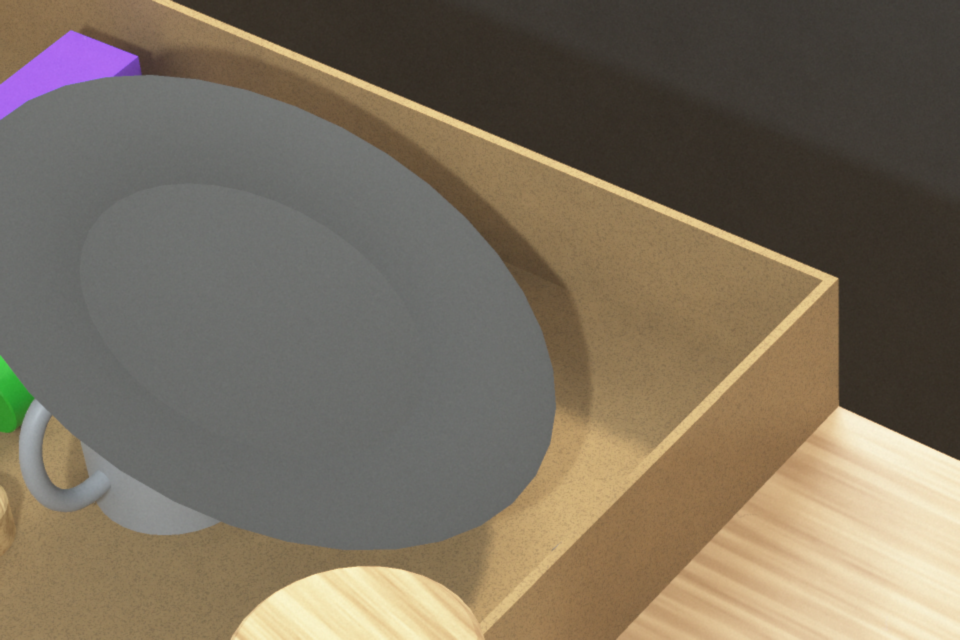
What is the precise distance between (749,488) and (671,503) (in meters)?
0.07

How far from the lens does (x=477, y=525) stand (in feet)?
3.81

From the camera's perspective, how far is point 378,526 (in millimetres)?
1136

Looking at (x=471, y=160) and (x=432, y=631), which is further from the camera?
(x=471, y=160)

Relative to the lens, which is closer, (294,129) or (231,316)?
(231,316)

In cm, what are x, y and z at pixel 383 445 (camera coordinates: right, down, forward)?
(-4.0, 5.1, 118.4)

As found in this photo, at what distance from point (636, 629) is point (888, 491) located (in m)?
0.13

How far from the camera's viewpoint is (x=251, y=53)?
1.41 m

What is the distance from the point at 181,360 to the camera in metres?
1.17

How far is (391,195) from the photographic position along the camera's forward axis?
1291 mm

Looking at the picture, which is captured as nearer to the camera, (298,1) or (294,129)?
(294,129)

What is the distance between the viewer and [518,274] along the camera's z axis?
4.490 feet

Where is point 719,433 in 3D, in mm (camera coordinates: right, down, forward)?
(99, 47, 1201)

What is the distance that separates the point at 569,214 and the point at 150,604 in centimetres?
26.6

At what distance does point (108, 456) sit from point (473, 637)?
0.36 m

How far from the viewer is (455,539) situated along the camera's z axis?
124.1 cm

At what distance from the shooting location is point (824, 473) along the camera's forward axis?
4.121 ft
